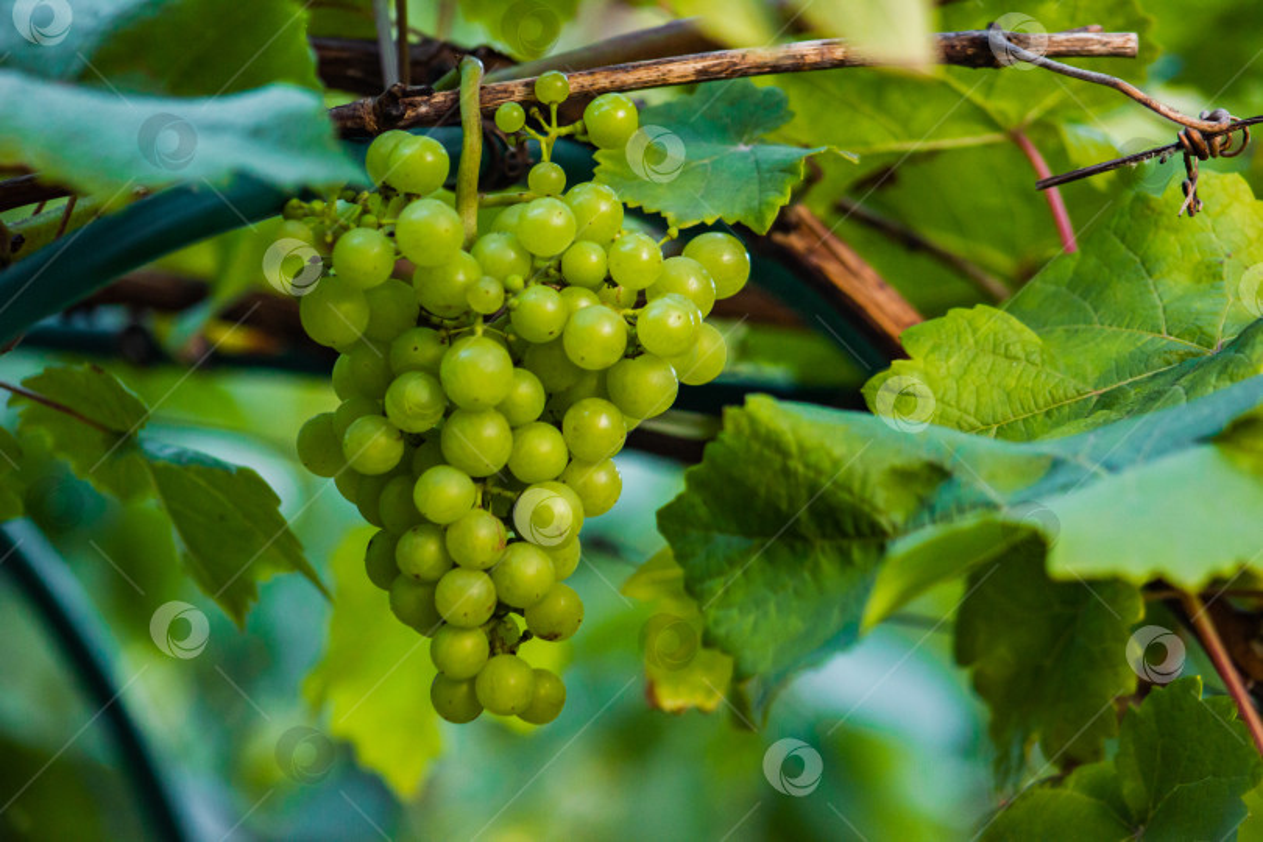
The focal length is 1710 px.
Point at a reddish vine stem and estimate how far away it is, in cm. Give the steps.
Position in the image: (697, 69)
Edges: (329, 113), (1134, 38)
Apparent size = sqrt((1134 - 329)^2 + (113 - 38)^2) = 808 px
Physical size: about 20.8 cm
Depth = focal length * physical size / apparent size = 1710 * 20.8 / 808 = 44.0 cm
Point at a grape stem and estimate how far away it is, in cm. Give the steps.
Position in the image: (470, 147)
Edges: (468, 247), (470, 56)
Apparent size = sqrt((470 - 468)^2 + (247 - 56)^2) = 191 px
Physical size: about 4.6 cm
Depth = focal length * physical size / apparent size = 1710 * 4.6 / 191 = 41.2 cm
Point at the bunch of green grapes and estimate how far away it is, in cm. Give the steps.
Position in the image: (498, 387)
Edges: (456, 719), (540, 78)
Apparent size = sqrt((540 - 456)^2 + (719 - 78)^2) = 646 px
Physical size: about 15.6 cm
Depth = focal length * physical size / apparent size = 1710 * 15.6 / 646 = 41.3 cm
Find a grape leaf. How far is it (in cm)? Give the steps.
Position in the image: (178, 481)
Edges: (28, 378), (321, 590)
Apparent size = sqrt((321 - 28)^2 + (590 - 378)^2) = 362 px
Physical size: about 10.9 cm
Depth = focal length * physical size / apparent size = 1710 * 10.9 / 362 = 51.5 cm
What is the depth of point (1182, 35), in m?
0.694
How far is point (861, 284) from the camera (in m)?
0.558
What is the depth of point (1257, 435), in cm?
37.1
